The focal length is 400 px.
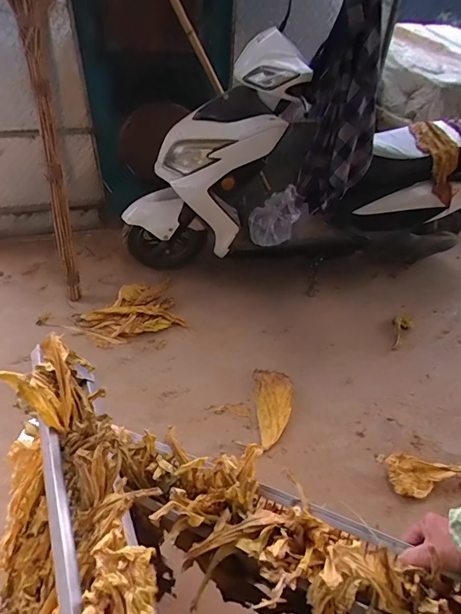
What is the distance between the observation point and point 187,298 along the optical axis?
198.0cm

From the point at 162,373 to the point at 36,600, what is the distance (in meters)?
1.10

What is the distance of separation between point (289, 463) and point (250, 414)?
0.23 m

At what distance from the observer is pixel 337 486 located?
51.82 inches

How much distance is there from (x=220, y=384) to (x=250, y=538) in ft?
3.87

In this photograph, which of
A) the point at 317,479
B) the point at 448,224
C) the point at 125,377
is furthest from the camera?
the point at 448,224

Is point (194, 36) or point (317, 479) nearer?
point (317, 479)

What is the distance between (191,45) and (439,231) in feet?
5.11

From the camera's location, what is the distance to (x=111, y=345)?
1.73 metres

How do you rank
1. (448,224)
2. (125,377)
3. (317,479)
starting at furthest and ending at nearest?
(448,224) > (125,377) > (317,479)

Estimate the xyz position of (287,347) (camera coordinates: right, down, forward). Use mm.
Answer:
(252, 180, 1779)

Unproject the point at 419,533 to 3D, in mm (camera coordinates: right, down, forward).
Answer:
(240, 288, 509)

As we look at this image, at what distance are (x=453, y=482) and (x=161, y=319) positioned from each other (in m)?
1.27

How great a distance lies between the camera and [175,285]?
204.7 cm

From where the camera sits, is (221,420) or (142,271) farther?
(142,271)

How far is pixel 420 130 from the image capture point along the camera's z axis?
210.3 centimetres

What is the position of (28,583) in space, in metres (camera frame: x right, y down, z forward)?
(-0.285, 0.391, 0.566)

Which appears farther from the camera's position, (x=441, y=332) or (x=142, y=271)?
(x=142, y=271)

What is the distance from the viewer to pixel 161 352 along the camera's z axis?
170.0cm

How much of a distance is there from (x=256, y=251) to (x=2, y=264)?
1337 millimetres

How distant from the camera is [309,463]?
1374 mm

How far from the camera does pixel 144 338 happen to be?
176.9 centimetres

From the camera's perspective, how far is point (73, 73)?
1.98 metres
